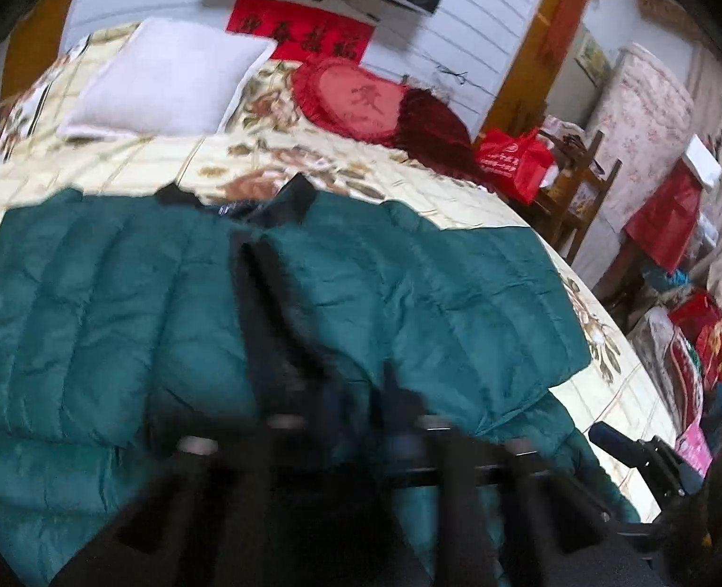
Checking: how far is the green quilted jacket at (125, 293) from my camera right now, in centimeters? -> 11.4
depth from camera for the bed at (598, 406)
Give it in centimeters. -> 25.6
